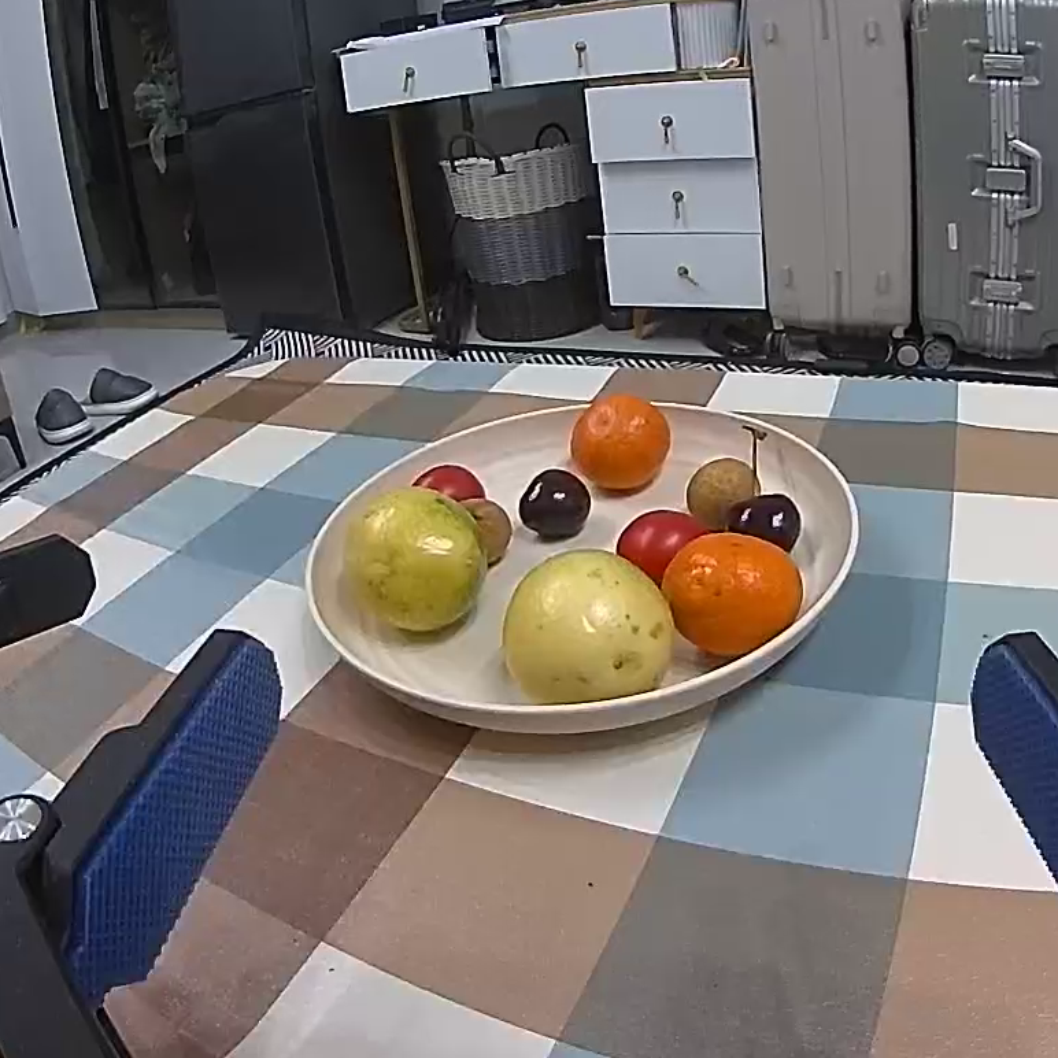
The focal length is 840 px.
Query: will need to grip the orange at column 735, row 589, how wide is it
(Unit: mm)
Result: 38
Query: How much distance lies between the orange at column 735, row 589 and the cream plate at column 452, row 670, point to point? (Unit: mm)
Result: 98
